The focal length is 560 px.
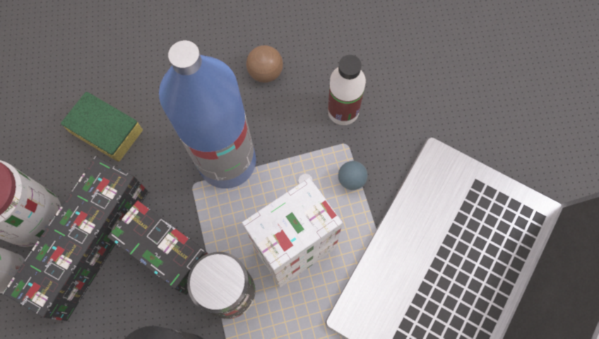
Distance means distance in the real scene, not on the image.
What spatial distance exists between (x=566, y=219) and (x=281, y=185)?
0.40 m

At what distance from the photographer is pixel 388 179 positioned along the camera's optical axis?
83.0cm

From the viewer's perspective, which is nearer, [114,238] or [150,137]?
[114,238]

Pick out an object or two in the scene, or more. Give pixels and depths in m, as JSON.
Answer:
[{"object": "sponge", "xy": [102, 126], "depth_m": 0.824}, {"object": "box", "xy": [157, 246], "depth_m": 0.725}]

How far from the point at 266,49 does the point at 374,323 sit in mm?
426

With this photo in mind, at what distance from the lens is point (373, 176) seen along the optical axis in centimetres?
83.1

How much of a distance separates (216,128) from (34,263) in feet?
1.03

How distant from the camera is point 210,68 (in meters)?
0.58

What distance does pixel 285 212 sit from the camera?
0.65 metres

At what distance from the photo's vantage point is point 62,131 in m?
0.86

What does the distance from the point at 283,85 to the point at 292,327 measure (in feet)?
1.22

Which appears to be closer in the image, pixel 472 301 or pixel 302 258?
pixel 302 258

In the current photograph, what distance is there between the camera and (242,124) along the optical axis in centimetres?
68.0

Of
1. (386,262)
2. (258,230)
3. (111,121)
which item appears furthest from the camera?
(111,121)

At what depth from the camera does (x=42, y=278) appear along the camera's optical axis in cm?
71.3

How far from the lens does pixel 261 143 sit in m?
0.85

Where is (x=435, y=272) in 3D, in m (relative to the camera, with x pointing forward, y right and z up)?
(0.769, 0.188, -0.143)

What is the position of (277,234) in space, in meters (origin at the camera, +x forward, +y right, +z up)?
(0.640, -0.026, -0.074)
